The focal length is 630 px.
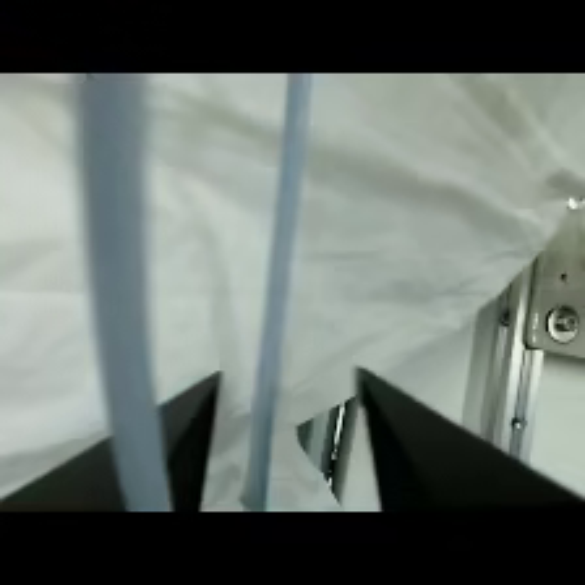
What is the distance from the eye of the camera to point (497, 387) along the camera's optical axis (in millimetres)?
337

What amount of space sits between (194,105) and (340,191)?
0.275ft

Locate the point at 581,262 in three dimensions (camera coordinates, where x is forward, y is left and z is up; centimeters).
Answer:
(34.3, -16.9, 2.2)

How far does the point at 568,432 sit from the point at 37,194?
0.303 m

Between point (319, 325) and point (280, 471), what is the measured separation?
2.88 inches

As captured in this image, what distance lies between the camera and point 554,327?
33.6 cm

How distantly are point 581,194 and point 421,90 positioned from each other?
106 mm

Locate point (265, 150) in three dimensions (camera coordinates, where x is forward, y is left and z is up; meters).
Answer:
(0.305, 0.004, 0.074)

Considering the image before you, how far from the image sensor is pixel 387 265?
32.5 cm

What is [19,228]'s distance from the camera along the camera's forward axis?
27.1 centimetres

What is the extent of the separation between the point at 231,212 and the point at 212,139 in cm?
3.5

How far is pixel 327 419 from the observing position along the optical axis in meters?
0.313

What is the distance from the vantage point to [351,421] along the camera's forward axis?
315 millimetres

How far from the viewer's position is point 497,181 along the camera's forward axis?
0.344 metres

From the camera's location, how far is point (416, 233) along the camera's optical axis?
33.0 centimetres

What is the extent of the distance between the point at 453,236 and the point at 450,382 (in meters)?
0.078

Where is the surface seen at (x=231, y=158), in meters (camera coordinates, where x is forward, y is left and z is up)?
(0.299, 0.020, 0.069)

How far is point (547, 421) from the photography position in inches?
13.63
